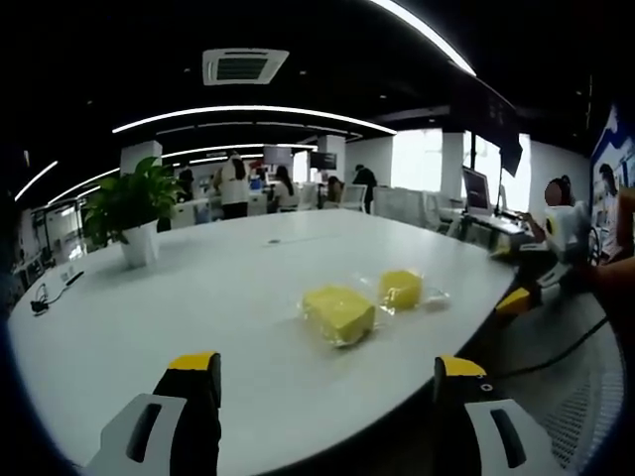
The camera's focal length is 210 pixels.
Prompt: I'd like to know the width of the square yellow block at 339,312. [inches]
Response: About 3.7 inches.

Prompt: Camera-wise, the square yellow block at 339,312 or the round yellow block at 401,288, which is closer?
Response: The square yellow block.

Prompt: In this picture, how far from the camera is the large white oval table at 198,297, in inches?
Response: About 13.6 inches.

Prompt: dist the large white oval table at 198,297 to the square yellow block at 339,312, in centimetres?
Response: About 27.7 centimetres.

